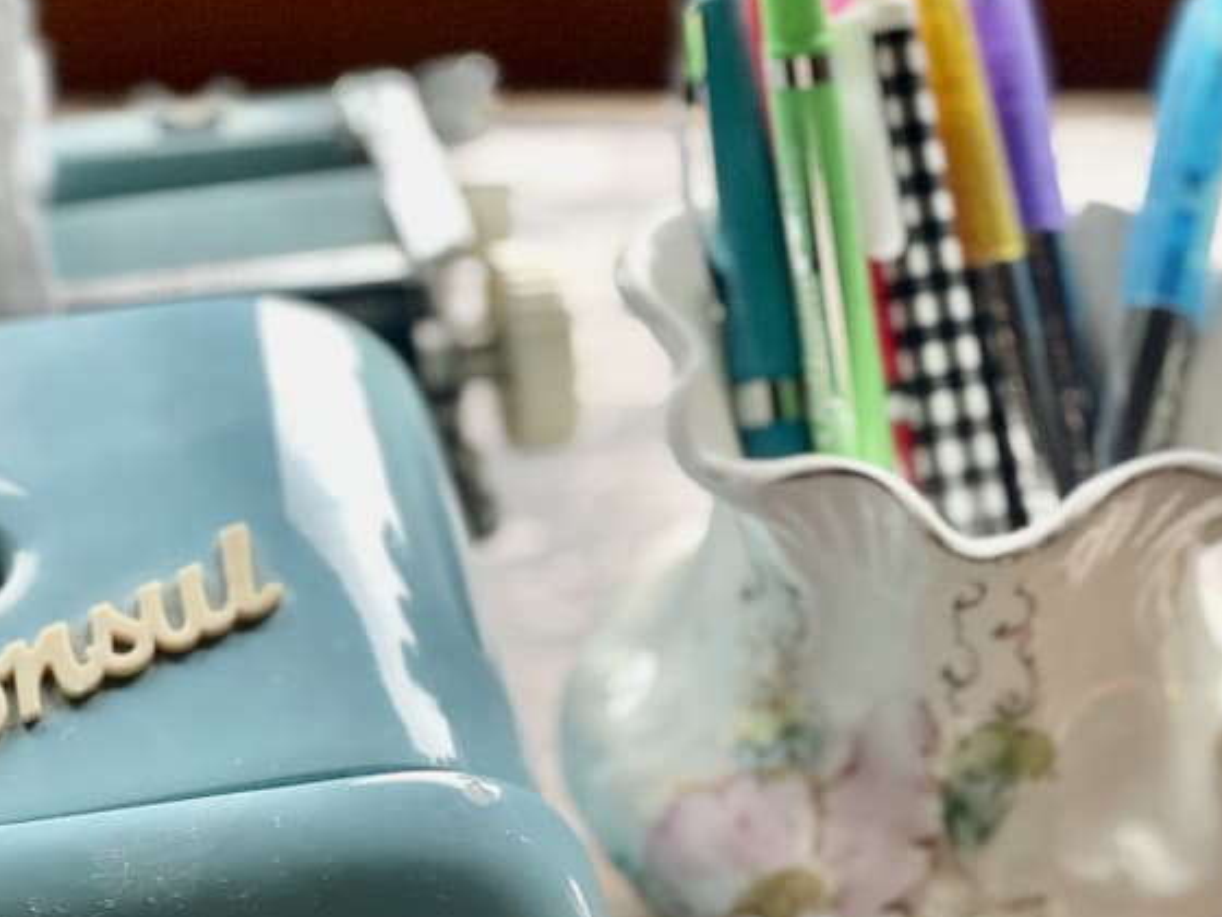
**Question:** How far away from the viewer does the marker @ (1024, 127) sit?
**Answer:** About 584 mm

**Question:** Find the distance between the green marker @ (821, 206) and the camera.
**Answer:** About 562 mm

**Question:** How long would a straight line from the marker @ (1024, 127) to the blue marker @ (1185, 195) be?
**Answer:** About 32 mm

